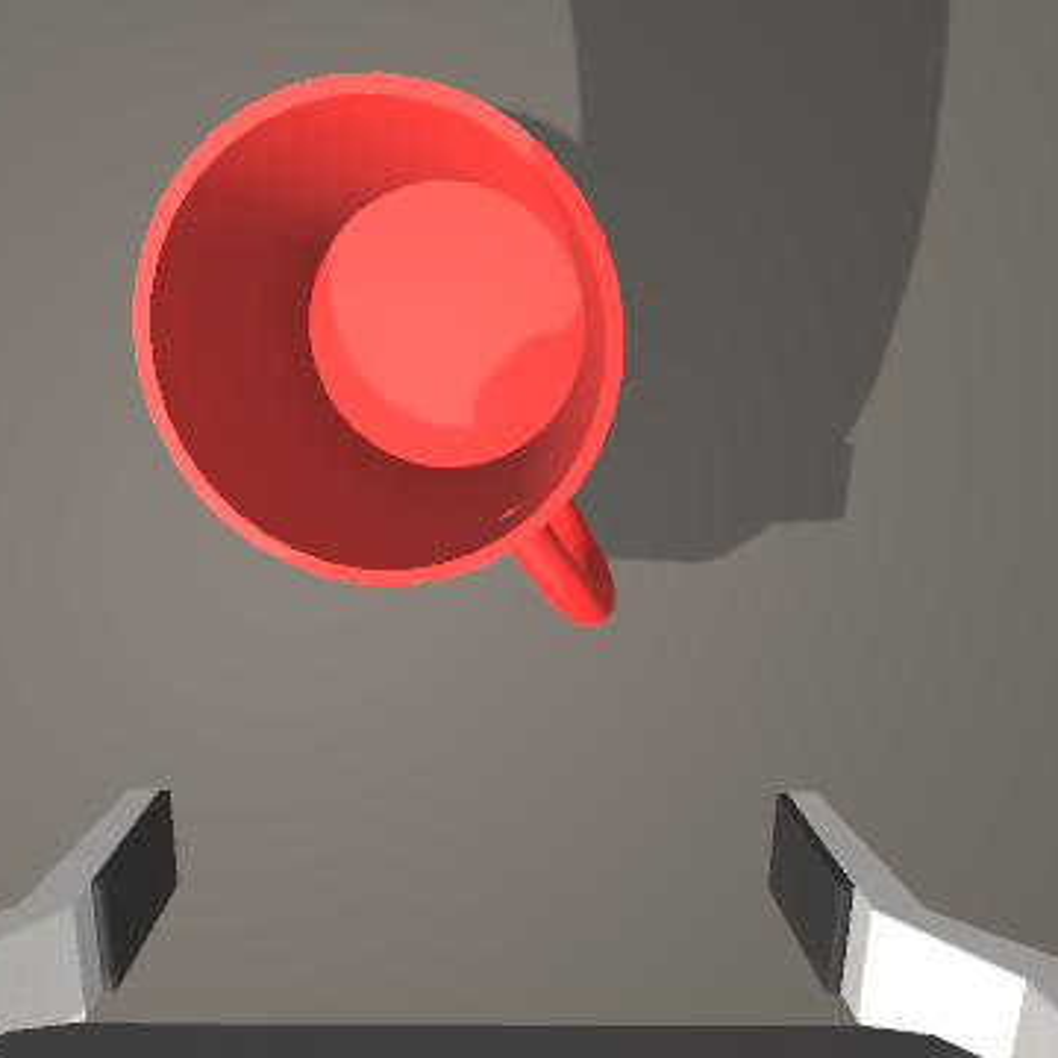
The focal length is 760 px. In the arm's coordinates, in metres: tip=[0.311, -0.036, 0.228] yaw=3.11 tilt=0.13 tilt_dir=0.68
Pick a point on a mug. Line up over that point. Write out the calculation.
Mug: at (386, 336)
Going straight down, the gripper lands at: (516, 546)
Offset right in the image ≈ -0.041 m
Offset up in the image ≈ 0.067 m
Image right, in the arm's axes = (cos(yaw), sin(yaw)) = (cos(3.11), sin(3.11)) = (-1.000, 0.032)
Image up, in the arm's axes = (-sin(yaw), cos(yaw)) = (-0.032, -1.000)
Move = offset right · image right + offset up · image up = -0.041 · (-1.000, 0.032) + 0.067 · (-0.032, -1.000) = (0.039, -0.068) m
Goal = tip + move = (0.311, -0.036) + (0.039, -0.068) = (0.350, -0.104) m
Distance to move = √(0.039² + (-0.068)²) = 0.078 m
Lined up already (within 0.02 m)? 0.078 ≥ 0.02, so no
